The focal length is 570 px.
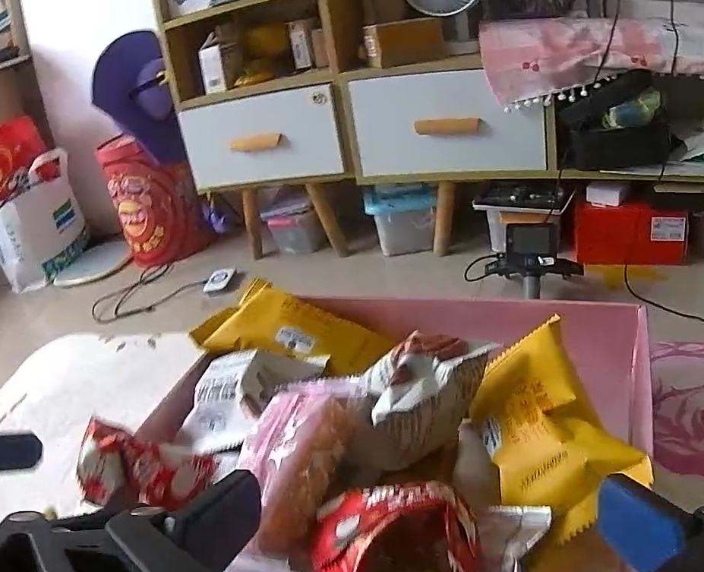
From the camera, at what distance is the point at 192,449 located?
0.938ft

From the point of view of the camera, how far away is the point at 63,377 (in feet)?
1.46

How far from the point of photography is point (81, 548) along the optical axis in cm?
7.6

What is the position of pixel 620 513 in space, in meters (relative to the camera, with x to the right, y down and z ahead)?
(0.058, 0.049, 0.105)

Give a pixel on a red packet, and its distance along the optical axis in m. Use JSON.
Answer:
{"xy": [395, 537], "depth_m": 0.187}

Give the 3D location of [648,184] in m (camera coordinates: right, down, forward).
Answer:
(0.562, -0.210, 0.974)

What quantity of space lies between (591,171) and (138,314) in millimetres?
1024

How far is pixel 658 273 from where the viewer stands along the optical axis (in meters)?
0.99

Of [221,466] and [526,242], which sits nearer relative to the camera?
[221,466]

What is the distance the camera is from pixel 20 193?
1.44 metres

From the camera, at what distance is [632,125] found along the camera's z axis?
2.916ft

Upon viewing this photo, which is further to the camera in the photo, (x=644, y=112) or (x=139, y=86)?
(x=139, y=86)

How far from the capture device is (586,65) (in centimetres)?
88.4

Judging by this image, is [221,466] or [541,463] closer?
[541,463]

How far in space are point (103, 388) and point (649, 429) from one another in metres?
0.39

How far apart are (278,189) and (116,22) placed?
2.459ft

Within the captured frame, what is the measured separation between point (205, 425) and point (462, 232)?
1.01 metres

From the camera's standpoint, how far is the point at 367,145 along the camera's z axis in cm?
109.7
